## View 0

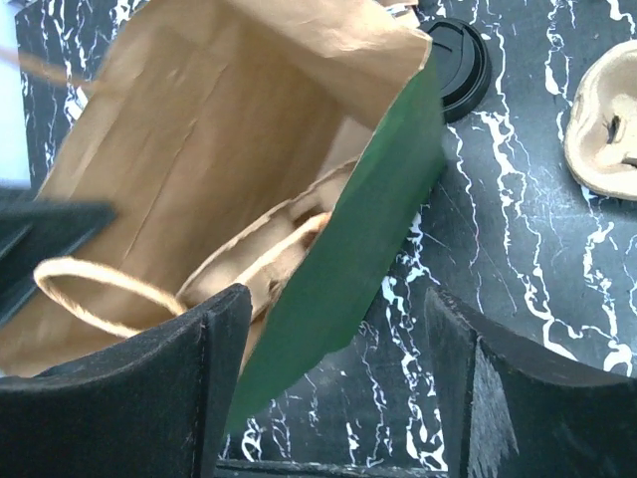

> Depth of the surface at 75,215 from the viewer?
The camera is 21.6 centimeters from the surface at 75,215.
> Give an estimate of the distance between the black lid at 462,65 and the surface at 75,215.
Close to 31.1 centimeters.
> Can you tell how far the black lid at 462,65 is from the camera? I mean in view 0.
36.0 centimeters or so.
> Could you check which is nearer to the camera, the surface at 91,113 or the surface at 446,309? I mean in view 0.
The surface at 446,309 is nearer the lens.
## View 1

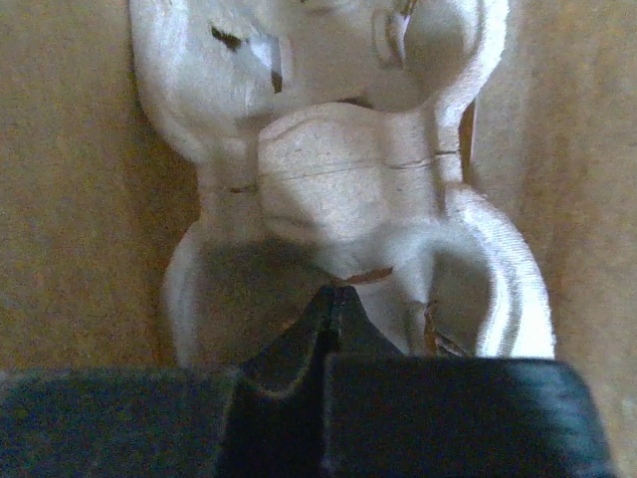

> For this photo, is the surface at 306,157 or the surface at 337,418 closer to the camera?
Pretty sure it's the surface at 337,418.
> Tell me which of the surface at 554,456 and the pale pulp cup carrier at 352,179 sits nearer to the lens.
Should be the surface at 554,456.
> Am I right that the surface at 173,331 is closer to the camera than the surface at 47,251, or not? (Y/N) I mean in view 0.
Y
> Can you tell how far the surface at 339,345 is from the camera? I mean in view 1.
I'd say 9.1 centimeters.
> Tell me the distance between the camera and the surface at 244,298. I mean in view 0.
About 14.5 centimeters from the camera.
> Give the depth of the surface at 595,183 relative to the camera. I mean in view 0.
It's about 28.9 centimeters away.
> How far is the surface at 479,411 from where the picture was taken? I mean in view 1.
3.0 centimeters from the camera.
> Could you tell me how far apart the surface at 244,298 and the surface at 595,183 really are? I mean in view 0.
They're about 27.0 centimeters apart.
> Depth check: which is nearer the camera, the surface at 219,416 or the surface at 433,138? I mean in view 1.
The surface at 219,416, by the look of it.
